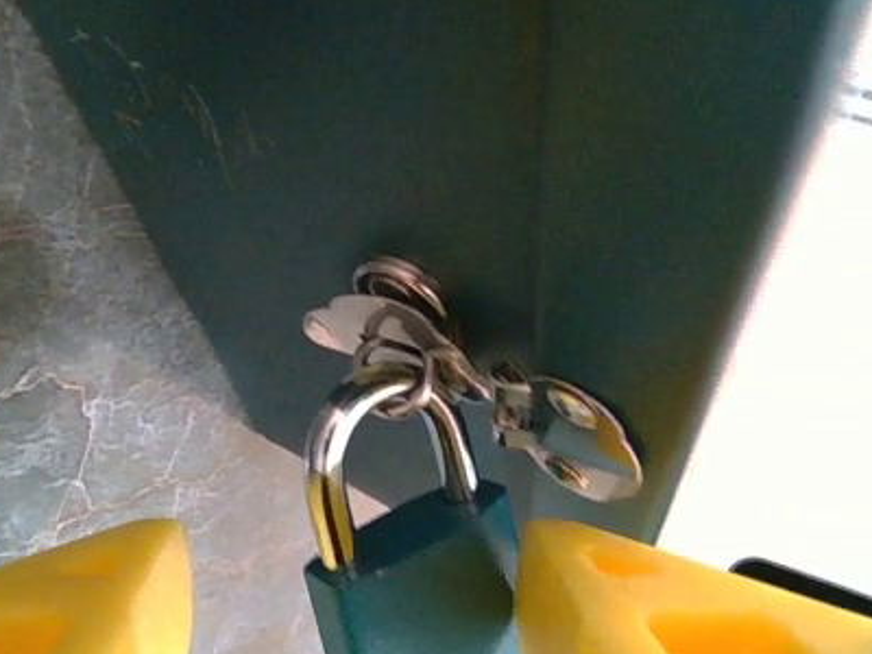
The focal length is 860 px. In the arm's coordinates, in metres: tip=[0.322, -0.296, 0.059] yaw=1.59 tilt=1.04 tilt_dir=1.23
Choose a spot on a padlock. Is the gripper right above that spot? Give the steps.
Padlock: pixel (424, 637)
Where the gripper would land: (353, 561)
Offset right in the image: about -0.003 m
Offset up in the image: about -0.002 m
Image right, in the arm's axes = (cos(yaw), sin(yaw)) = (cos(1.59), sin(1.59)) = (-0.019, 1.000)
Image up, in the arm's axes = (-sin(yaw), cos(yaw)) = (-1.000, -0.019)
Move = offset right * image right + offset up * image up = -0.003 * (-0.019, 1.000) + (-0.002) * (-1.000, -0.019) = (0.002, -0.003) m
Goal = tip + move = (0.322, -0.296) + (0.002, -0.003) = (0.324, -0.299) m
Length of the move = sqrt(0.002^2 + (-0.003)^2) = 0.004 m
Lined up (within 0.02 m)? 0.004 < 0.02, so yes
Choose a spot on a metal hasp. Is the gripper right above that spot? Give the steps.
Metal hasp: pixel (561, 434)
Where the gripper would land: (353, 561)
Offset right in the image: about 0.018 m
Offset up in the image: about 0.012 m
Image right, in the arm's axes = (cos(yaw), sin(yaw)) = (cos(1.59), sin(1.59)) = (-0.019, 1.000)
Image up, in the arm's axes = (-sin(yaw), cos(yaw)) = (-1.000, -0.019)
Move = offset right * image right + offset up * image up = 0.018 * (-0.019, 1.000) + 0.012 * (-1.000, -0.019) = (-0.012, 0.018) m
Goal = tip + move = (0.322, -0.296) + (-0.012, 0.018) = (0.310, -0.278) m
Length of the move = sqrt((-0.012)^2 + 0.018^2) = 0.022 m
Lined up (within 0.02 m)? 0.022 >= 0.02, so no
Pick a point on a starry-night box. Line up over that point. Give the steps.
Starry-night box: pixel (312, 5)
Where the gripper would land: (353, 561)
Offset right in the image: about 0.013 m, after correcting for the viewing angle (in raw pixels, the point is left of the landing spot)
Offset up in the image: about 0.057 m
Image right, in the arm's axes = (cos(yaw), sin(yaw)) = (cos(1.59), sin(1.59)) = (-0.019, 1.000)
Image up, in the arm's axes = (-sin(yaw), cos(yaw)) = (-1.000, -0.019)
Move = offset right * image right + offset up * image up = 0.013 * (-0.019, 1.000) + 0.057 * (-1.000, -0.019) = (-0.057, 0.012) m
Goal = tip + move = (0.322, -0.296) + (-0.057, 0.012) = (0.265, -0.284) m
Length of the move = sqrt((-0.057)^2 + 0.012^2) = 0.058 m
Lined up to begin with (within 0.02 m)? 0.058 >= 0.02, so no
